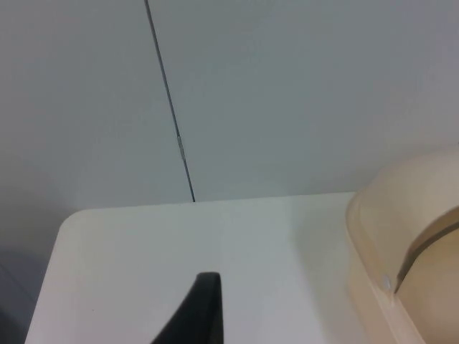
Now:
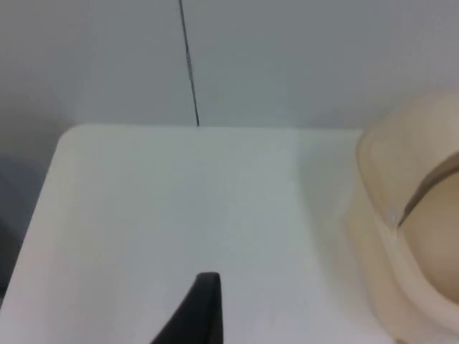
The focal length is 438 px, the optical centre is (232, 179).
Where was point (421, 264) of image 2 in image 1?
[422, 328]
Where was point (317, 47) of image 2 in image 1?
[299, 122]
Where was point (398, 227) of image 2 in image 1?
[394, 292]
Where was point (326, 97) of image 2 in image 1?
[314, 166]
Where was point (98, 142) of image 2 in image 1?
[97, 226]
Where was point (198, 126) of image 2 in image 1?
[193, 202]
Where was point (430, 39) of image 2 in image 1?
[404, 107]
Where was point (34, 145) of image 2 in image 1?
[36, 234]
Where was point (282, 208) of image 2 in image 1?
[282, 278]
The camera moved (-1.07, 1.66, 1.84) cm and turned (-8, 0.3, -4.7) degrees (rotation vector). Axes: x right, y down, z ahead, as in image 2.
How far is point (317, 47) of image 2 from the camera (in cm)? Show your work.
In image 1: (299, 122)
Lens distortion: small
Corrected for the turn = (299, 122) rotated by (8, -0.3, 4.7) degrees = (306, 64)
Shift in y = 64 − 47 = 17 px
Pixels from centre = 64 − 179 = -115 px
Depth = (focal length × move down − pixels from centre × move ahead) ÷ shift = (438 × 1.66 − (-115) × 1.84) ÷ 17 = (727.08 − (-211.6)) ÷ 17 = 938.68 ÷ 17 = 55.2 cm
